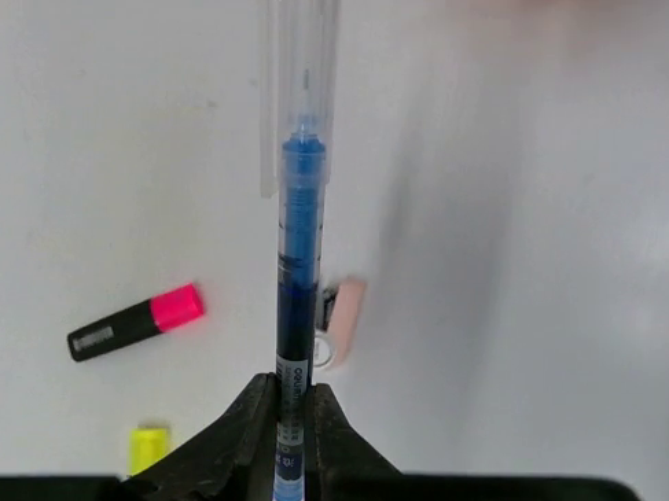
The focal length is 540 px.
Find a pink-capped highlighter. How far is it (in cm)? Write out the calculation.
Position in the image: (155, 316)
Opposite edges: (70, 350), (201, 298)
Size in pixels = √((201 − 70)² + (350 − 298)²) = 141 px
Physical size ≈ 10.5 cm
Distance = focal length × physical size / size in pixels = 540 × 10.5 / 141 = 40.2 cm
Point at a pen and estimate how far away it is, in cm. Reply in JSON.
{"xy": [300, 25], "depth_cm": 40.9}
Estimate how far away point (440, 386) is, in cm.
36.5
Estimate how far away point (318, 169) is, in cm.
11.3
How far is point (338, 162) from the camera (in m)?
0.39
